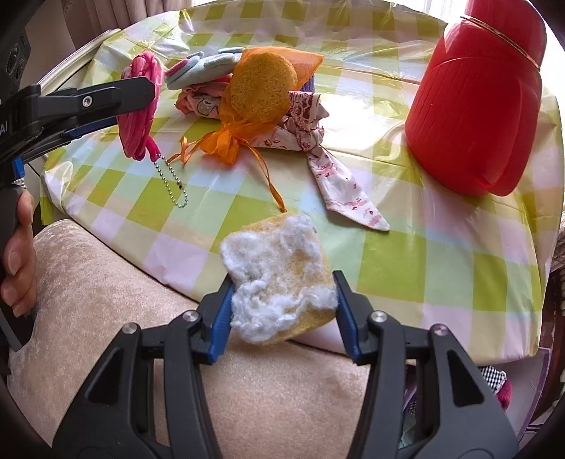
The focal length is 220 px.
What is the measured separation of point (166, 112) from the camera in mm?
281

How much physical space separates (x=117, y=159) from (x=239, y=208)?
0.228 m

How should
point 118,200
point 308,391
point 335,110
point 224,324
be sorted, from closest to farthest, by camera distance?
1. point 224,324
2. point 308,391
3. point 118,200
4. point 335,110

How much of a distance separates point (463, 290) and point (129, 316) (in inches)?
11.02

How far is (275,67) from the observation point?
0.175 m

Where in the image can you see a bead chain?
[173, 184]

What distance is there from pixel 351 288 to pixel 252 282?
78 mm

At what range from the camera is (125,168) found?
22.3 centimetres

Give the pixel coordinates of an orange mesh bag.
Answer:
(261, 95)

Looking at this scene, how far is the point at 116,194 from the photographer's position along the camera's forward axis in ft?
0.665

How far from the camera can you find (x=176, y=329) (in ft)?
0.218

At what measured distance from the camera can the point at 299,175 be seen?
0.635ft

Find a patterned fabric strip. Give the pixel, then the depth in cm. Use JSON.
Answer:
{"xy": [339, 177], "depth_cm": 17.6}

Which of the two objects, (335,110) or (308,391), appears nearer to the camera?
(308,391)

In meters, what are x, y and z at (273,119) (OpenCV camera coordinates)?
(-0.012, -0.098, 0.195)

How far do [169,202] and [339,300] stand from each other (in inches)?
6.85

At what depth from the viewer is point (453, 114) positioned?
129 mm

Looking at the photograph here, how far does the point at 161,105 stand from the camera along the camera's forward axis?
29.8 centimetres

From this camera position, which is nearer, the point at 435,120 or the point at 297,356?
the point at 297,356

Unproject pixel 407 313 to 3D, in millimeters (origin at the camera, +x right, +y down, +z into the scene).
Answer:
(88, 67, 129)
